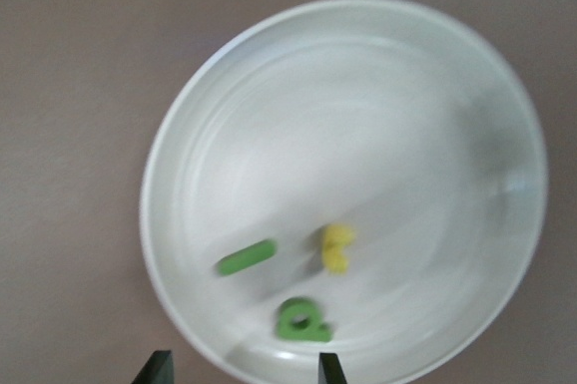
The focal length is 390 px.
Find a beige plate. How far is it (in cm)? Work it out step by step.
Pixel: (400, 131)
Edges: (139, 213), (547, 180)
Apparent span = sqrt((547 - 139)^2 + (213 - 180)^2) = 409 px
Physical span ≈ 19.7 cm
Distance = focal length * physical span / apparent span = 390 * 19.7 / 409 = 18.8 cm
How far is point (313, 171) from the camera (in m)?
0.199
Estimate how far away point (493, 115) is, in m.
0.186
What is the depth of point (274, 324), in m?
0.223
